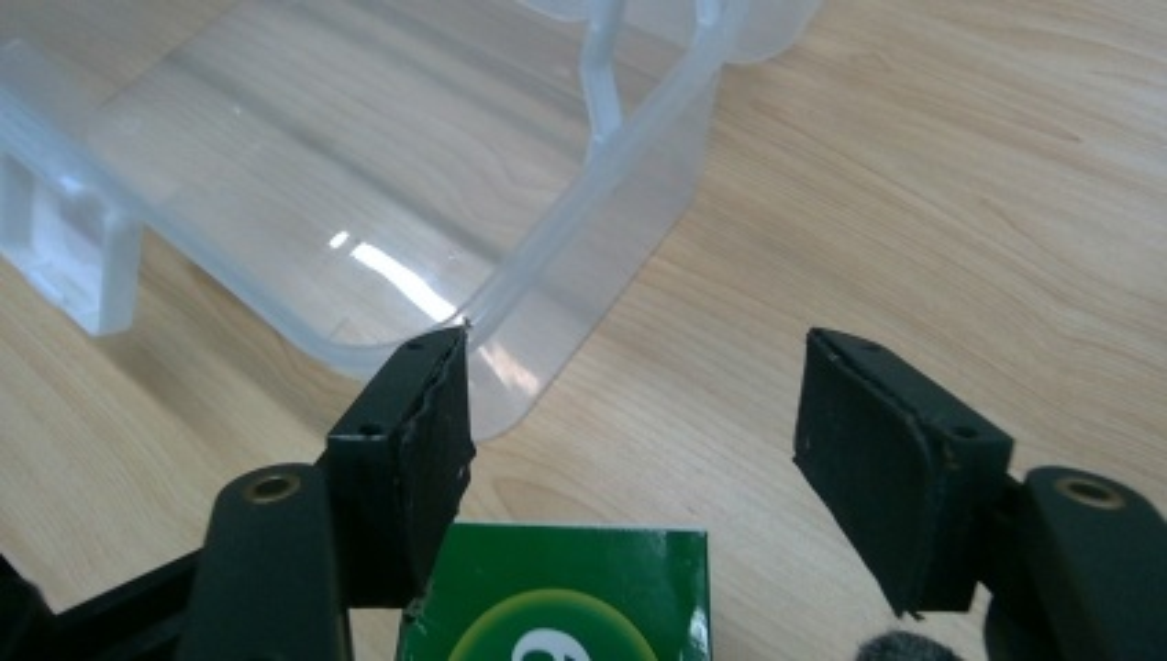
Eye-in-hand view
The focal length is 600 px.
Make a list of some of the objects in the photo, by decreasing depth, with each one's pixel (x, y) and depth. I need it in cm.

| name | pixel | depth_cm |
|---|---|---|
| clear plastic container | [370, 177] | 29.8 |
| green box | [499, 590] | 14.2 |

